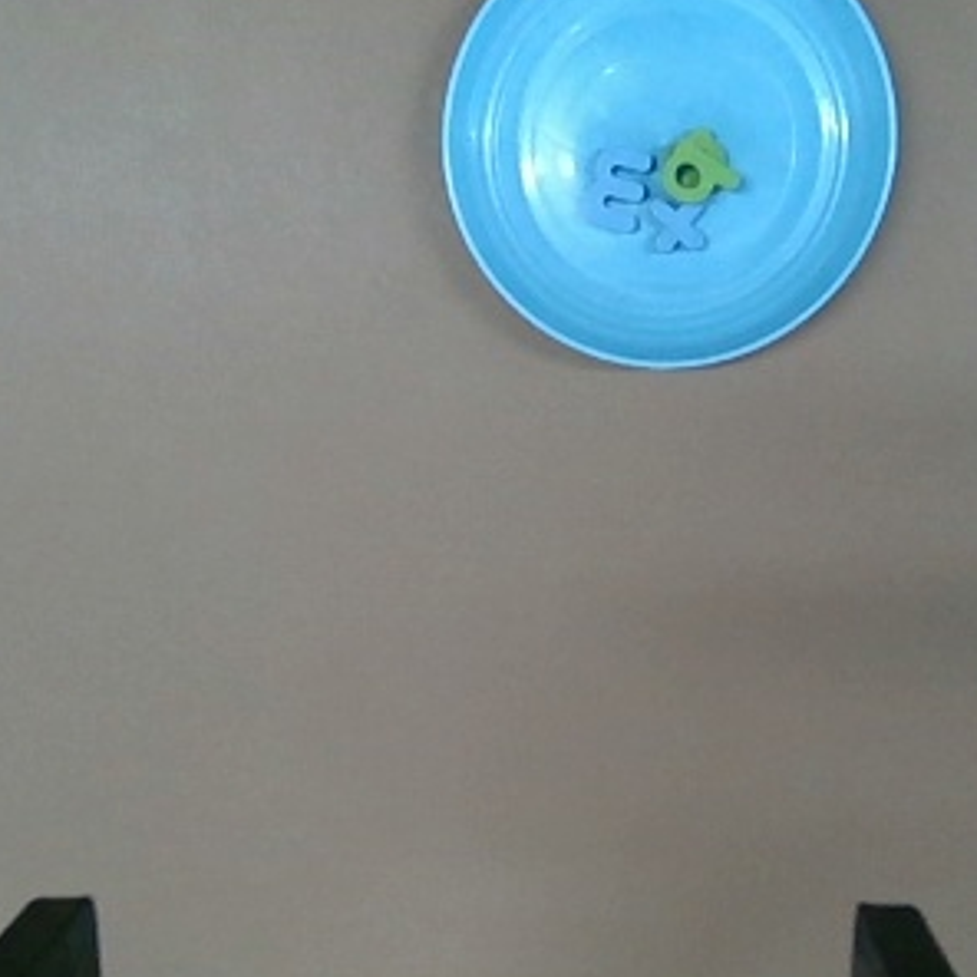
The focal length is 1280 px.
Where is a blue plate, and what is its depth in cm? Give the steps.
Location: (658, 24)
Edge pixels: (443, 136), (896, 136)
Apparent span = 896 - 443 = 453 px
True span ≈ 19.9 cm
Distance from the camera = focal length × true span / apparent span = 1280 × 19.9 / 453 = 56.2 cm
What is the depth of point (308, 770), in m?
0.640
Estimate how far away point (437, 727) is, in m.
0.635
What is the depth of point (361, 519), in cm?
61.8
